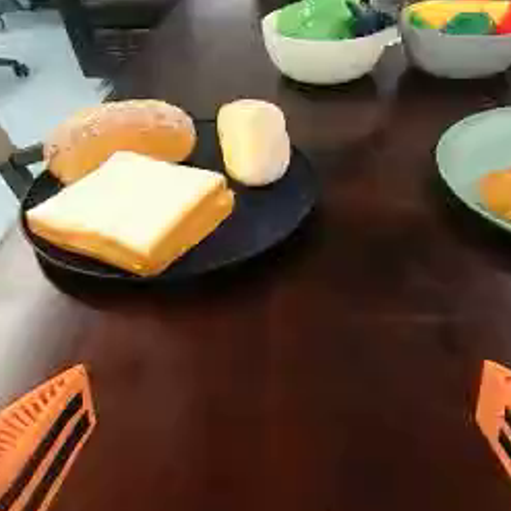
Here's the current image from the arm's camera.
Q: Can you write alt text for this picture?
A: Bread-like items sit on a dark plate on a brown table, with bowls of colorful items behind and orange gripper fingers in front.
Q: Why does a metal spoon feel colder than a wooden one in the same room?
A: Metal conducts heat away from your hand faster than wood does, so it feels colder at the same temperature.
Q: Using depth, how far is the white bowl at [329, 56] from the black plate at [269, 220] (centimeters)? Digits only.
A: 29
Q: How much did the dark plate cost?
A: I can't tell from a photo.
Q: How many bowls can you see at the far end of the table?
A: Two bowls.
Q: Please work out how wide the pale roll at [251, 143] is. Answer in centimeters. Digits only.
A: 6
